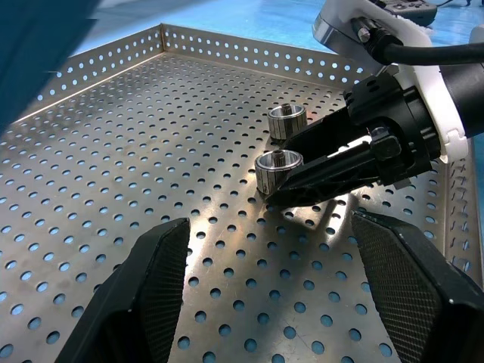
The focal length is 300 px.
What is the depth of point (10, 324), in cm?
15.5
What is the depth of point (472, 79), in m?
0.142
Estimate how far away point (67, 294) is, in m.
0.168
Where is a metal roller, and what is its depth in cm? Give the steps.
Position in the image: (274, 164)
Edge pixels: (257, 181), (290, 150)
Span in the image = sqrt((290 - 257)**2 + (181 - 150)**2) = 45 px
True span ~ 3.4 cm
Depth = focal length * true span / span in the image = 300 * 3.4 / 45 = 22.7 cm
